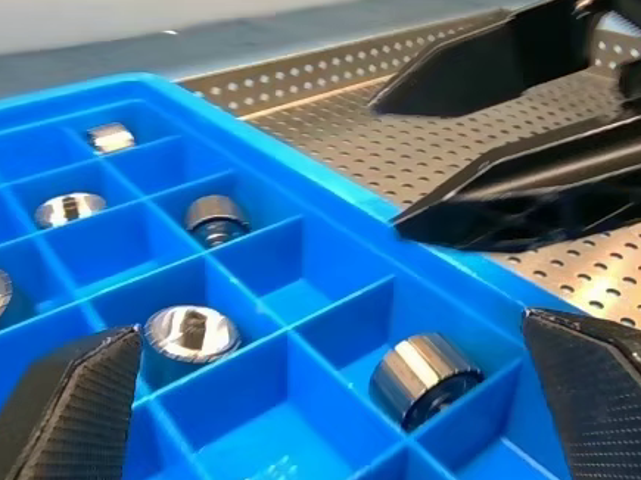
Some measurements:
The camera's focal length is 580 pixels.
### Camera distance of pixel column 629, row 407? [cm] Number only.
7.6

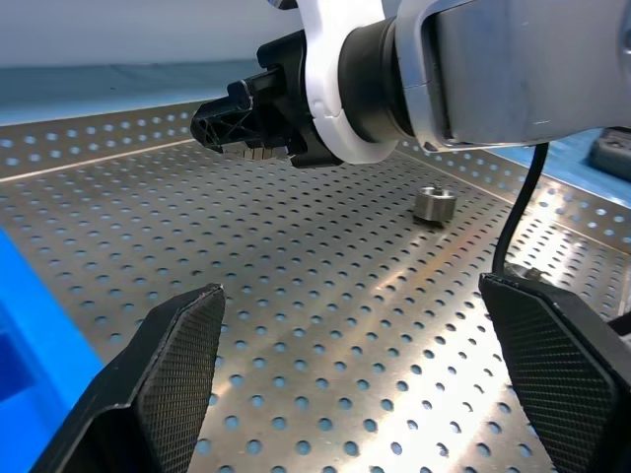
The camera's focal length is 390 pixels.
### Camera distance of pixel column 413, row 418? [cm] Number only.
19.5

